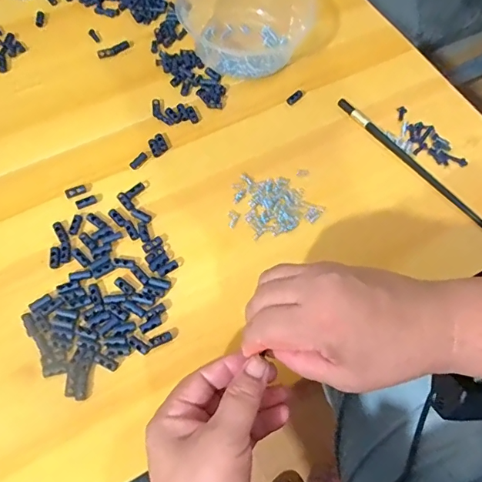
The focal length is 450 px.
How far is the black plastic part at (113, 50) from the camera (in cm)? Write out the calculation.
Opposite edges: (98, 56), (130, 44)
Actual size ≈ 3.8 cm
Size in pixels = √((130 - 98)² + (56 - 44)²) = 34 px
Distance from the camera = focal length · actual size / size in pixels = 450 · 3.8 / 34 = 50.3 cm
